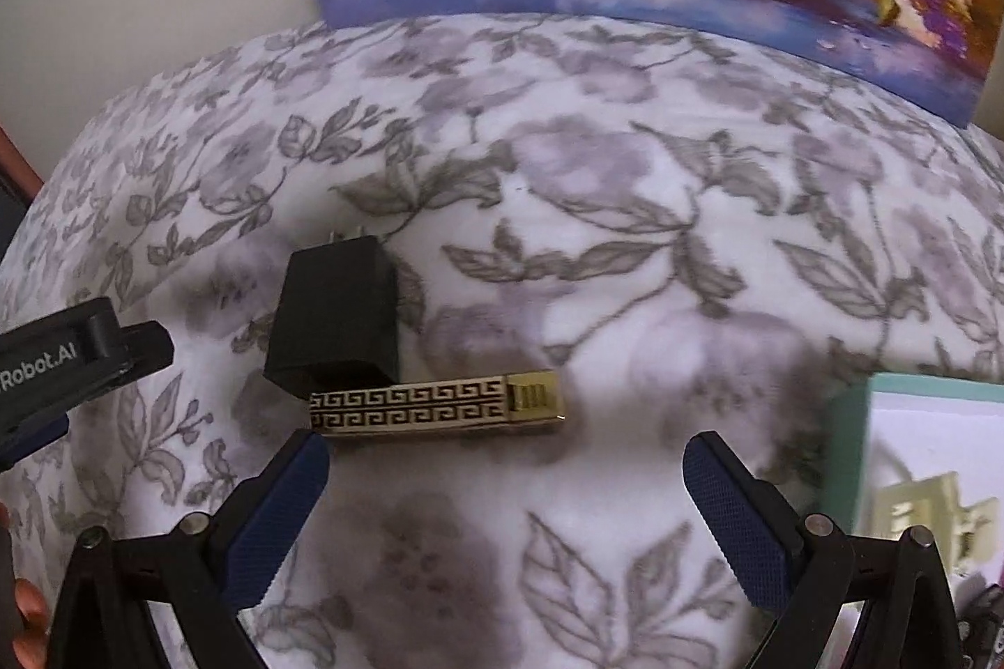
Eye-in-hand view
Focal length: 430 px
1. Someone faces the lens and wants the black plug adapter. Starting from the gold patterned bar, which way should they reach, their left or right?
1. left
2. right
2
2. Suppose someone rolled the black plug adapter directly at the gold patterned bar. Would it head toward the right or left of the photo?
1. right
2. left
1
